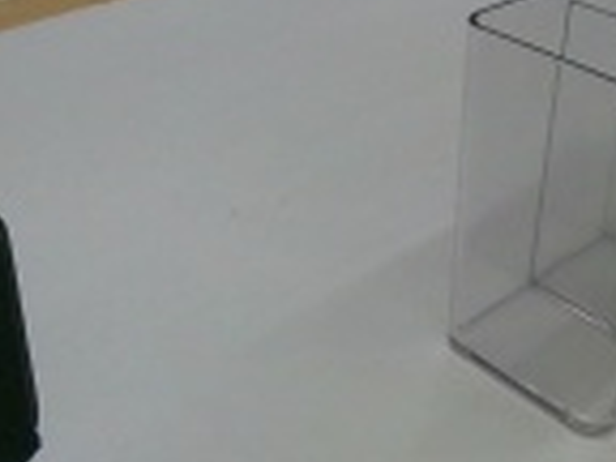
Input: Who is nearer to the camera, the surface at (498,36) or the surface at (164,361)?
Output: the surface at (498,36)
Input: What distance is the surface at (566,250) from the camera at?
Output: 227 mm
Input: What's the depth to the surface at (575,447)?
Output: 244 mm
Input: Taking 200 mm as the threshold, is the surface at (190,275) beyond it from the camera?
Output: yes
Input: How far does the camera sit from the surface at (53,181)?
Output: 368 mm
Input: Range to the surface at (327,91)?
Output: 429 mm
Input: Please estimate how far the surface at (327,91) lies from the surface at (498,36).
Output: 215 mm
